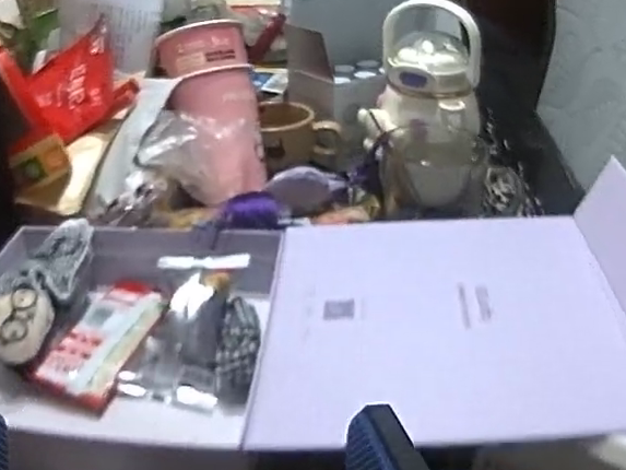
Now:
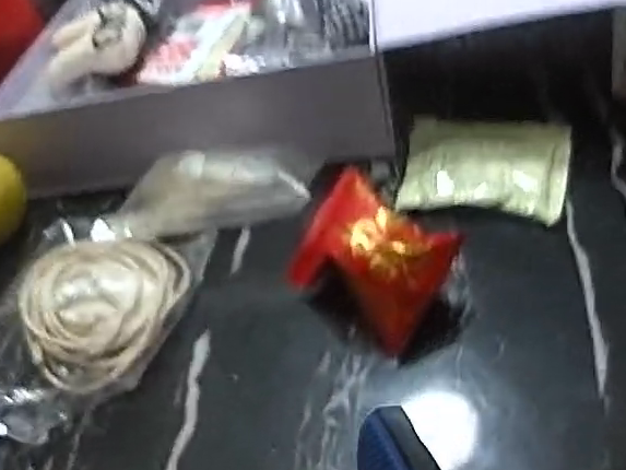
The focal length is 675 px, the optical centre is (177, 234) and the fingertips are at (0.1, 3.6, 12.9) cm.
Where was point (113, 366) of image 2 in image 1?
out of view
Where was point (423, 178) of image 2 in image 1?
out of view
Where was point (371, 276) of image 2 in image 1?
out of view
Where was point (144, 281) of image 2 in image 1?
out of view
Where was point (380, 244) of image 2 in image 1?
out of view
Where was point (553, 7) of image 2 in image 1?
[428, 434]
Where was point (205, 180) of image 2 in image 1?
out of view
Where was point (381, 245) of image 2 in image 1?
out of view
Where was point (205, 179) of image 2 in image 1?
out of view
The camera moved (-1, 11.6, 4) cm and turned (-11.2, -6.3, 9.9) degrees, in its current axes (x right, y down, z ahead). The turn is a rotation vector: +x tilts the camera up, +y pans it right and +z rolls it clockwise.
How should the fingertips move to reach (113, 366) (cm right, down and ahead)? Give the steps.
In image 1: out of view, so can't triangulate
Depth by eye: about 26.7 cm
Right of the camera = (x - centre x) * depth / focal length = (113 - 177) * 26.7 / 675 = -2.5 cm
Down from the camera = (y - centre y) * depth / focal length = (366 - 234) * 26.7 / 675 = 5.2 cm
From the fingertips = (right, down, depth) - fingertips = (-2.5, 5.2, 26.7) - (0.1, 3.6, 12.9) = (-2.6, 1.6, 13.8) cm
If I closed now, would that point be between the fingertips? no
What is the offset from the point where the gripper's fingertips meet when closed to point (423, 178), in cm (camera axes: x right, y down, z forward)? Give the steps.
In image 1: out of view, so can't triangulate
Depth by eye: about 29.4 cm
Right of the camera: about 11.3 cm
Down from the camera: about -2.6 cm
From the fingertips = (right, down, depth) - fingertips = (11.3, -2.6, 29.4) - (0.1, 3.6, 12.9) = (11.2, -6.2, 16.5) cm
If I closed now, would that point be between the fingertips? no
